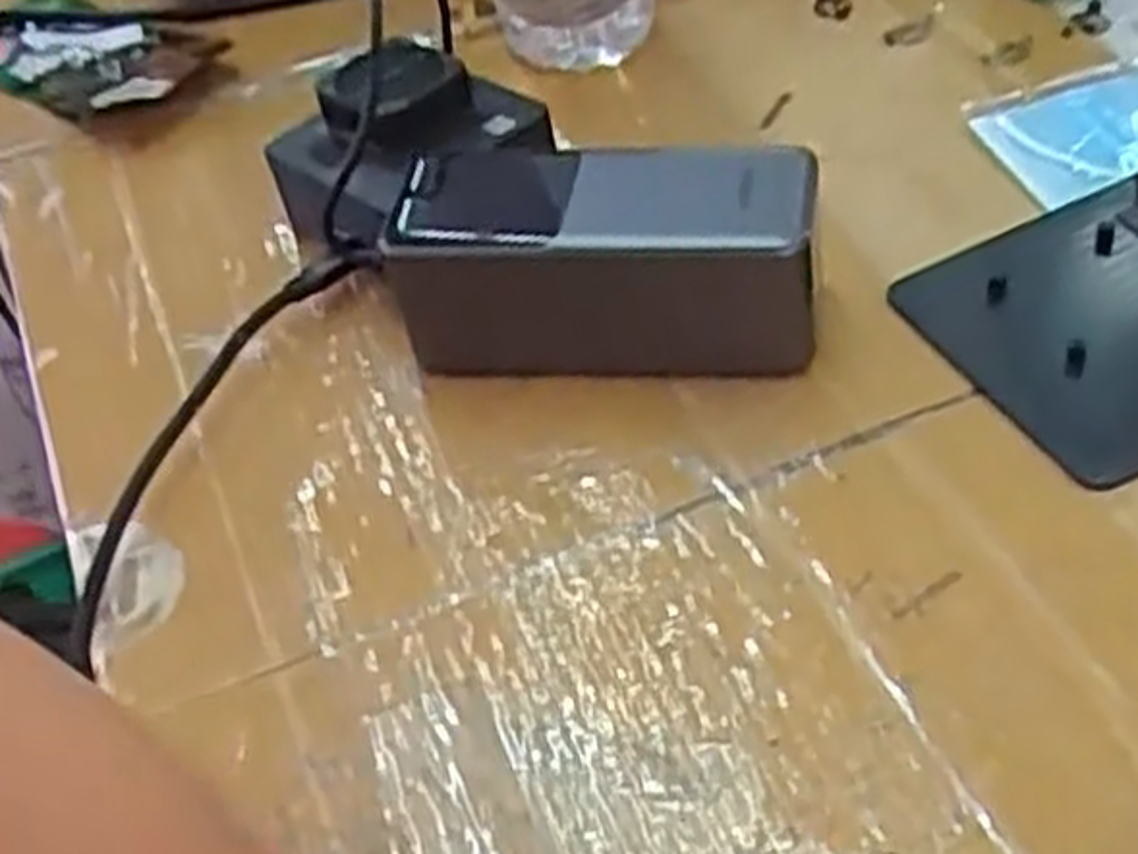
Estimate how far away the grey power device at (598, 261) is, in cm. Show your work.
Opposite edges: (381, 256), (813, 256)
Real span ~ 13.5 cm
Span in the image = 813 - 381 = 432 px
Focal length ~ 1390 px
Distance = focal length * real span / span in the image = 1390 * 13.5 / 432 = 43.4 cm
